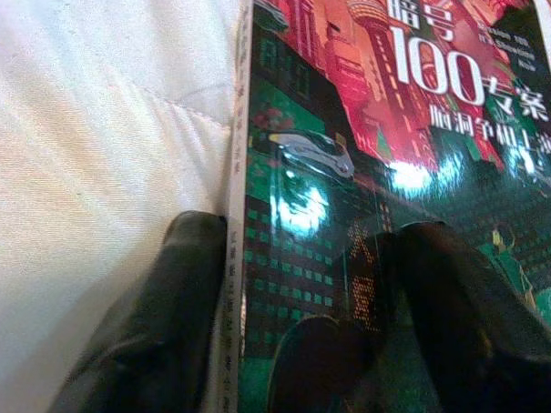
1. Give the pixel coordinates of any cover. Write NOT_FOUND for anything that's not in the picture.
<382, 166>
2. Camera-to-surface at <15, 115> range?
78 millimetres
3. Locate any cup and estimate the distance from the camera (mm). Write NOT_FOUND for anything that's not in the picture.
NOT_FOUND
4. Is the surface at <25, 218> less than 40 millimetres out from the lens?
no
